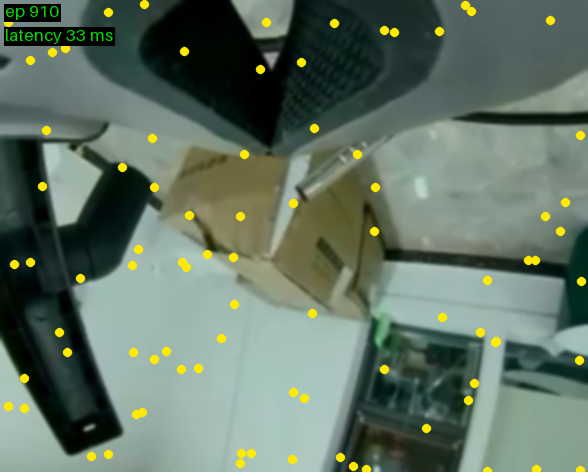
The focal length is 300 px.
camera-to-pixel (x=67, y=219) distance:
5.6 feet
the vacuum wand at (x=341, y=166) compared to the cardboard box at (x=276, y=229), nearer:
the vacuum wand
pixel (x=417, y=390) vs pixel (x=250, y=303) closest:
pixel (x=417, y=390)
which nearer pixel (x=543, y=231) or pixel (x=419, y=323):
pixel (x=543, y=231)
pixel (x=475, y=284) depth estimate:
5.3 feet
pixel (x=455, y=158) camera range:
3.8 feet
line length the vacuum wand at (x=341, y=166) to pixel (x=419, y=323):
5.7 feet
